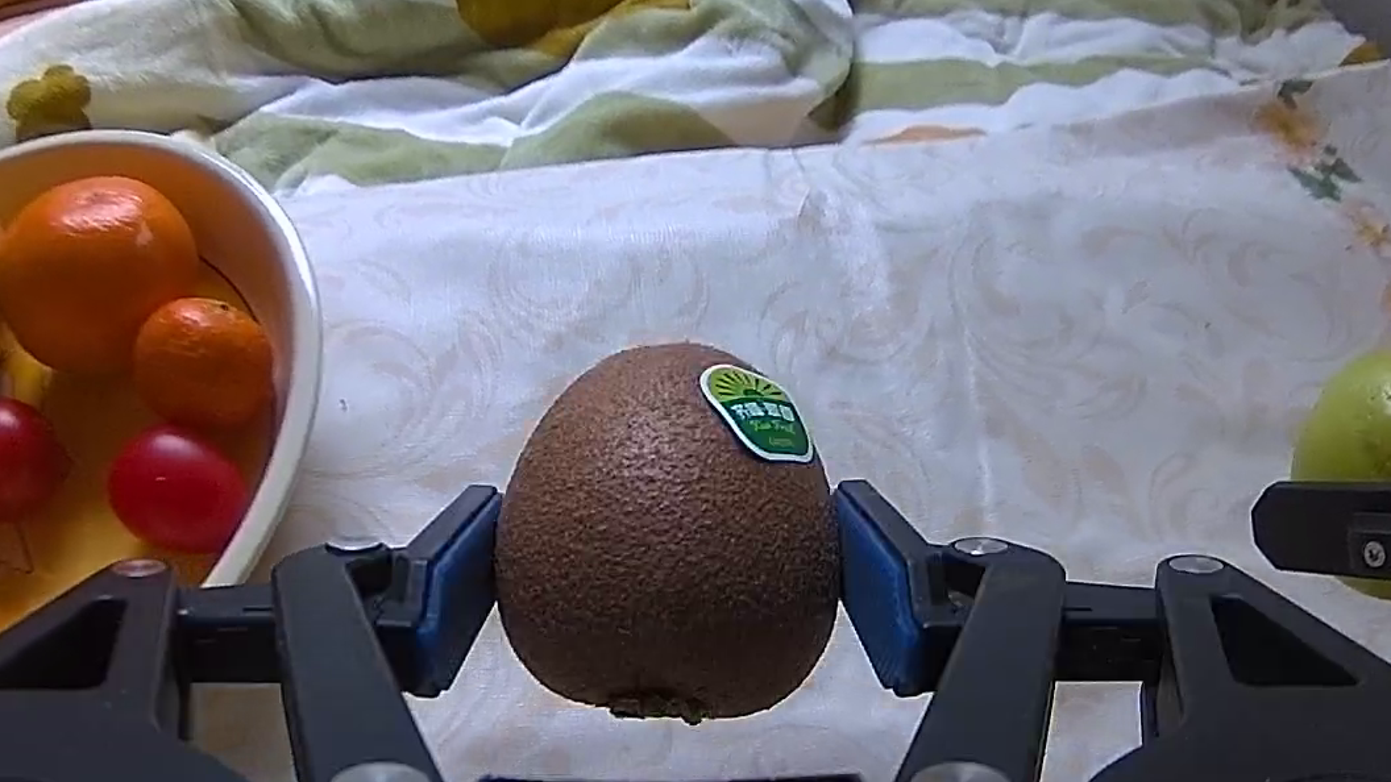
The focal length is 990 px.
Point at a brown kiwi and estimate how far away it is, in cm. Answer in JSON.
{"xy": [665, 566], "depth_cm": 11.8}
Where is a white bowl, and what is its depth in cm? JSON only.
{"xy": [248, 238], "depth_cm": 24.5}
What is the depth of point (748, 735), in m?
0.19
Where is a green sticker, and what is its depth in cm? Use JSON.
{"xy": [752, 406], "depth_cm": 13.4}
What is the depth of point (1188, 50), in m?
0.67
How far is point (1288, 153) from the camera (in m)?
0.33
